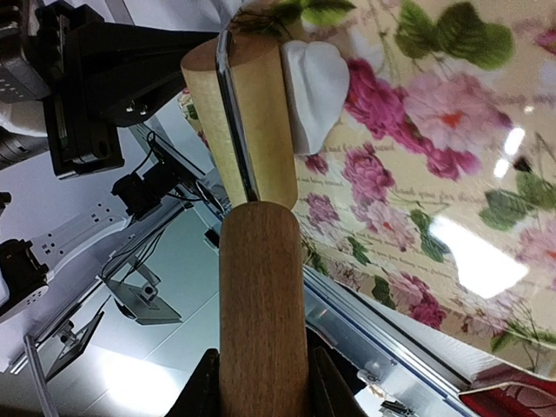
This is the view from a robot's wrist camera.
Along the viewing direction, how far away is the spot at pixel (351, 186), in centimeters? A rough figure will do.
17 cm
Let me know the depth of the spot at pixel (125, 248). Use centimeters. A rough figure will do.
81 cm
Give the depth of the spot at pixel (109, 82) relative to the camera. Use centimeters. A rough figure will do.
12 cm
The spot at pixel (473, 64) — depth, in centimeters? A rough figure will do.
6 cm
